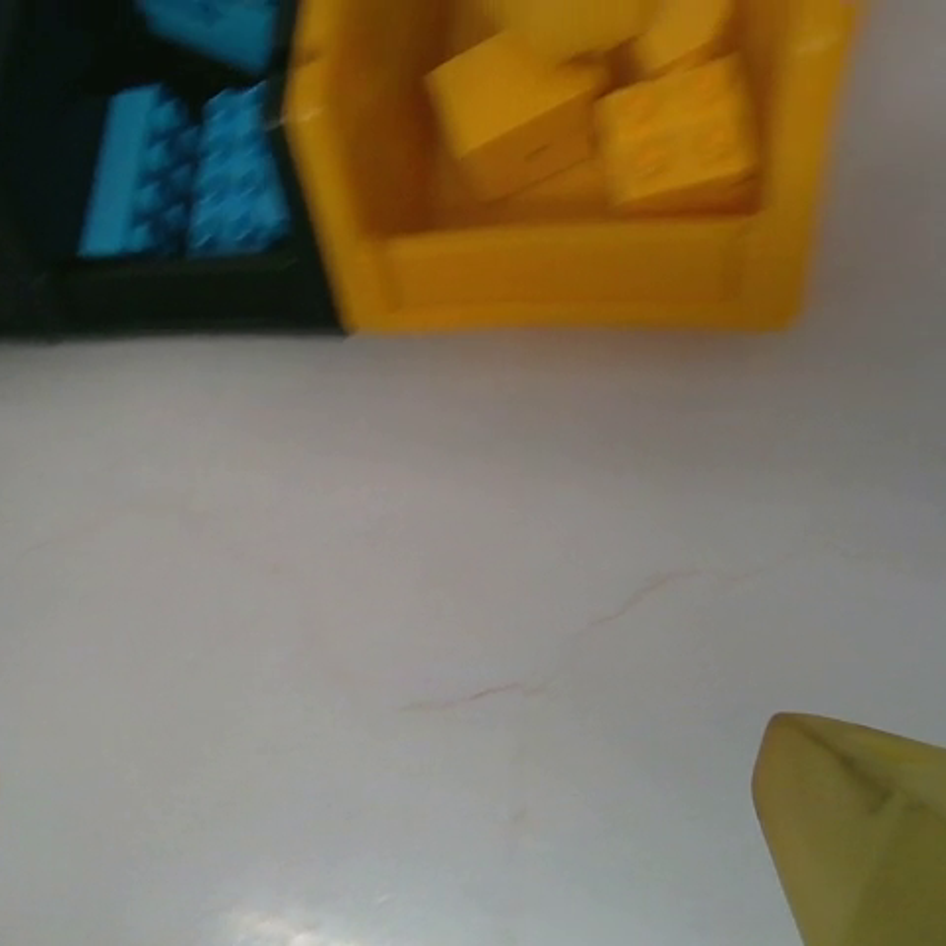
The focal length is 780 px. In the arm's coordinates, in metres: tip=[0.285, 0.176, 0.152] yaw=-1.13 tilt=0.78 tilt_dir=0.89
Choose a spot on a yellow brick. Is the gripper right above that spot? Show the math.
Yellow brick: at (513, 113)
Going straight down, the gripper lands at: (564, 691)
Offset right in the image ≈ 0.001 m
Offset up in the image ≈ 0.161 m
Image right, in the arm's axes = (cos(yaw), sin(yaw)) = (cos(-1.13), sin(-1.13)) = (0.427, -0.904)
Image up, in the arm's axes = (-sin(yaw), cos(yaw)) = (0.904, 0.427)
Move = offset right * image right + offset up * image up = 0.001 * (0.427, -0.904) + 0.161 * (0.904, 0.427) = (0.146, 0.068) m
Goal = tip + move = (0.285, 0.176) + (0.146, 0.068) = (0.431, 0.244) m
Length of the move = sqrt(0.146^2 + 0.068^2) = 0.161 m
Lined up (within 0.02 m)? 0.161 >= 0.02, so no
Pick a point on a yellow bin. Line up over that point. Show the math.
Yellow bin: at (426, 257)
Going straight down, the gripper lands at: (564, 691)
Offset right in the image ≈ -0.024 m
Offset up in the image ≈ 0.116 m
Image right, in the arm's axes = (cos(yaw), sin(yaw)) = (cos(-1.13), sin(-1.13)) = (0.427, -0.904)
Image up, in the arm's axes = (-sin(yaw), cos(yaw)) = (0.904, 0.427)
Move = offset right * image right + offset up * image up = -0.024 * (0.427, -0.904) + 0.116 * (0.904, 0.427) = (0.095, 0.071) m
Goal = tip + move = (0.285, 0.176) + (0.095, 0.071) = (0.380, 0.247) m
Length of the move = sqrt(0.095^2 + 0.071^2) = 0.119 m
Lined up before the move (within 0.02 m)? 0.119 >= 0.02, so no
